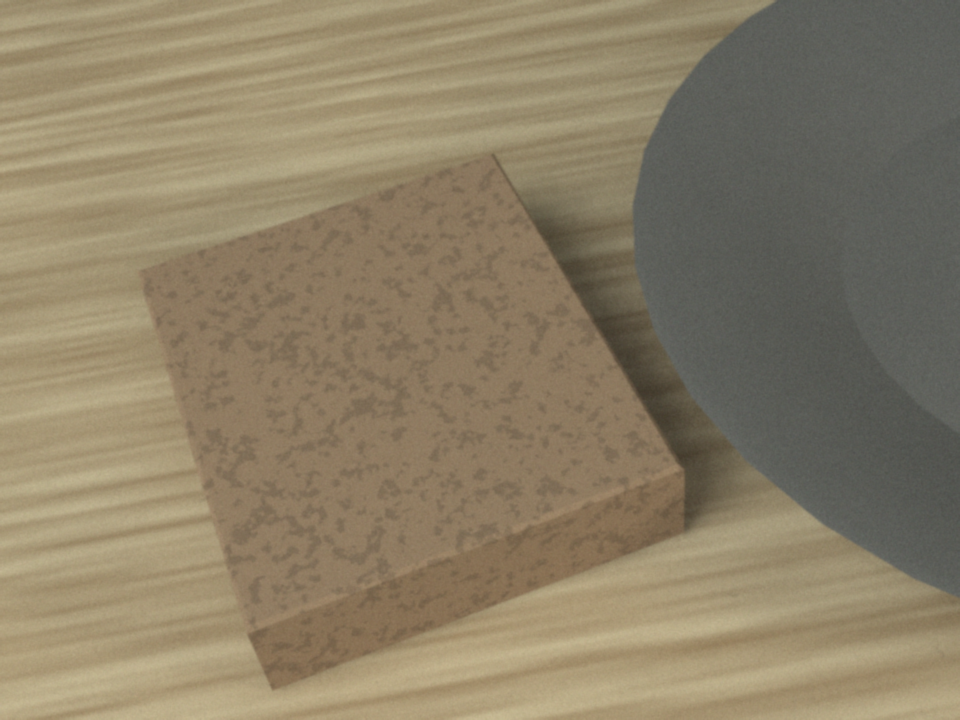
depth reading for the box near (403, 417) - 9.8 in.
depth of the surface at (641, 409) - 9.6 in.
the surface at (486, 182) depth value - 11.3 in.
the surface at (887, 160) camera range - 11.9 in.
farther from viewpoint the surface at (791, 530) vs the surface at (656, 103) - The surface at (656, 103).
the surface at (217, 394) z-depth - 10.1 in.
